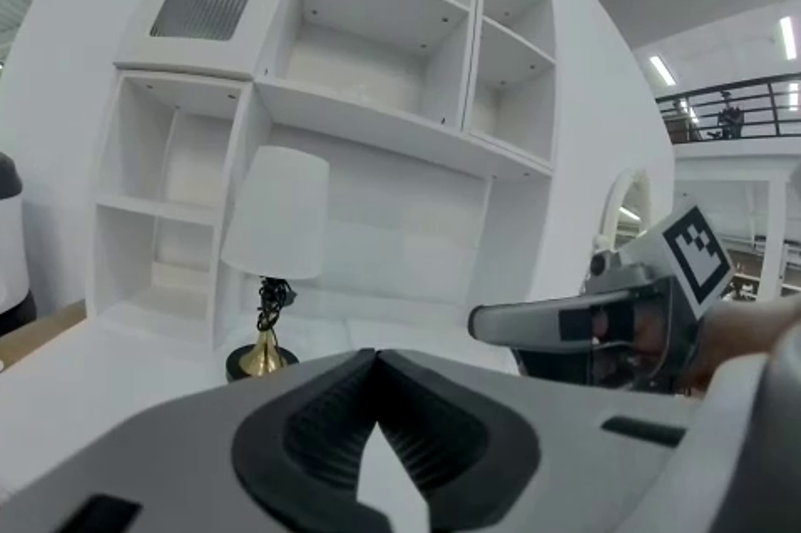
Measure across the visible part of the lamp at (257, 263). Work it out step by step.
Actual size ≈ 13.6 cm
Edge pixels: (222, 260), (319, 269)
Size in the image = sqrt((319 - 222)^2 + (269 - 260)^2) = 97 px
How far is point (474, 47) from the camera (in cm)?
47.1
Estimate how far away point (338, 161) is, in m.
0.677
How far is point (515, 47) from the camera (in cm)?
52.9
